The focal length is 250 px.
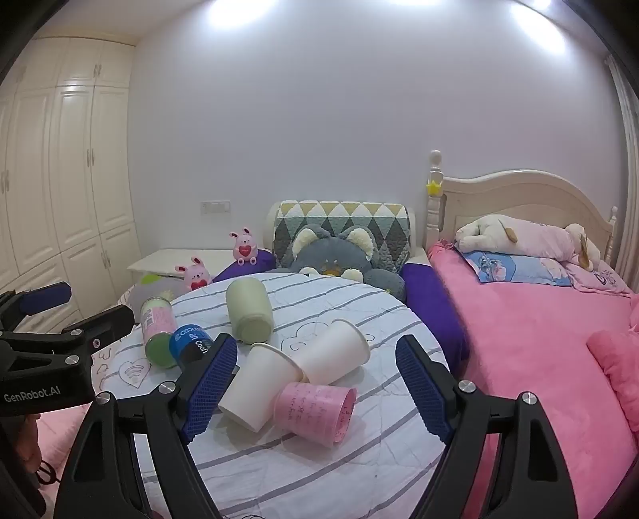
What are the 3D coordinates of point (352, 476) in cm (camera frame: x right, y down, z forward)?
(3.6, 19.2, 17.4)

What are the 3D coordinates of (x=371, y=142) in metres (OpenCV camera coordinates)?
(0.288, -0.666, 1.103)

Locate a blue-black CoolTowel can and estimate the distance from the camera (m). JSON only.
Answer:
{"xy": [191, 345], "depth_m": 0.275}

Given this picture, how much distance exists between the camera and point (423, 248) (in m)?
1.23

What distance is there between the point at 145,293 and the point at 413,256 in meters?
1.41

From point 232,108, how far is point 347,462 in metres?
1.61

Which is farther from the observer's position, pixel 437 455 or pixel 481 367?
pixel 481 367

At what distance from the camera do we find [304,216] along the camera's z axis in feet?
3.90

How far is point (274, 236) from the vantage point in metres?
1.22

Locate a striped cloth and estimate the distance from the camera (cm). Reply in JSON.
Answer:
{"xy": [312, 470], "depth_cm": 18.2}

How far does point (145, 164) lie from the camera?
1439mm

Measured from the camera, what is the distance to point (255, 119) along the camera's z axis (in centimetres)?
117.4

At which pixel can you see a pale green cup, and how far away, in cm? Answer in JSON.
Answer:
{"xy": [250, 309], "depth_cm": 36.2}

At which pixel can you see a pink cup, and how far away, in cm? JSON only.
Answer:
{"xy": [315, 411], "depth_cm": 20.1}

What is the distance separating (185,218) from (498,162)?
2016mm

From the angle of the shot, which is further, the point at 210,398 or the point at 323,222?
the point at 323,222

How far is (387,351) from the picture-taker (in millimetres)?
343

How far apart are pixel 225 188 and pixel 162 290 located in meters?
0.71

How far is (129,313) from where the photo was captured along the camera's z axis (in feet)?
0.38

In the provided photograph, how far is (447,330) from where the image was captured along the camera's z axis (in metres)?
0.59

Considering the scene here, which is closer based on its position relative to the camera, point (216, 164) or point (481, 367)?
point (481, 367)

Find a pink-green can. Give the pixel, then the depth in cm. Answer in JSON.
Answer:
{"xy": [158, 331], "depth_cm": 29.2}
